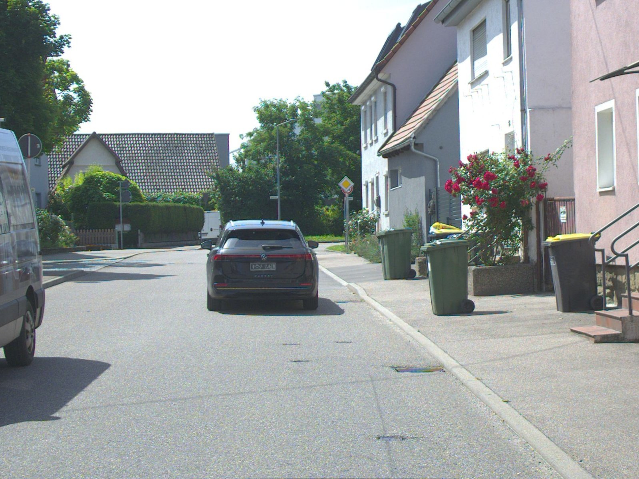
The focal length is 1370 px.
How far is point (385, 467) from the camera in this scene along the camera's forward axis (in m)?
8.40

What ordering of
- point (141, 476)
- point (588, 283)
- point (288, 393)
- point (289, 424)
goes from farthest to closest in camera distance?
1. point (588, 283)
2. point (288, 393)
3. point (289, 424)
4. point (141, 476)

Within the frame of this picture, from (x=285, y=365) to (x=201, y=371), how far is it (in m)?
1.00

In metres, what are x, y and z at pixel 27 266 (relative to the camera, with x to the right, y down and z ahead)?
(-2.84, 0.26, 13.32)

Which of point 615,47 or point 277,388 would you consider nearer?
point 277,388

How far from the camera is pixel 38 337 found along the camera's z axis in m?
14.2

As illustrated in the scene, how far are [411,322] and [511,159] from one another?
761 centimetres

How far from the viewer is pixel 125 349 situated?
1557 cm

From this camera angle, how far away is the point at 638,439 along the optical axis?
9037 mm

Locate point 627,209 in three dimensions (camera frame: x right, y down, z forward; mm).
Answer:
(4100, -396, 18182)

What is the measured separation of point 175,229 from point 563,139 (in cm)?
4999

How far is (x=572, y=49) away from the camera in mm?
23382

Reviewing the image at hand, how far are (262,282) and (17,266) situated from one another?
7.99 m

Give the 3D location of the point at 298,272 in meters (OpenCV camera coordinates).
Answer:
(-0.32, 0.51, 20.95)

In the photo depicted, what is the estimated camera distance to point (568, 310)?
61.5 ft

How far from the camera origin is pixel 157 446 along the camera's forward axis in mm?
9123

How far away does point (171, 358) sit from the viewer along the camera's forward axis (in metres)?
14.6

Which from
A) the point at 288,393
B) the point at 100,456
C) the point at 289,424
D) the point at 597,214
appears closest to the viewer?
the point at 100,456

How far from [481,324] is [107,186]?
2216 inches

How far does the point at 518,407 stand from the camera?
1080cm

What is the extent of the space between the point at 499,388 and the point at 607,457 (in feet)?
11.4

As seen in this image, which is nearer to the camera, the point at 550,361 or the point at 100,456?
the point at 100,456

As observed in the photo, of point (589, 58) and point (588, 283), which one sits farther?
point (589, 58)
